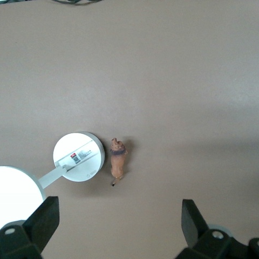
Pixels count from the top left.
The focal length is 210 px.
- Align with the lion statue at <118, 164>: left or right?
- Left.
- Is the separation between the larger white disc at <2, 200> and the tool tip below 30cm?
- Yep.
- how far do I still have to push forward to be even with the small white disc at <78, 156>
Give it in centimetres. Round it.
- 34cm.
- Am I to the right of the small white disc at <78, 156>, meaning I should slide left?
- Yep.
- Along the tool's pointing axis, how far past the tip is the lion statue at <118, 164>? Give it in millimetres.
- 299mm.
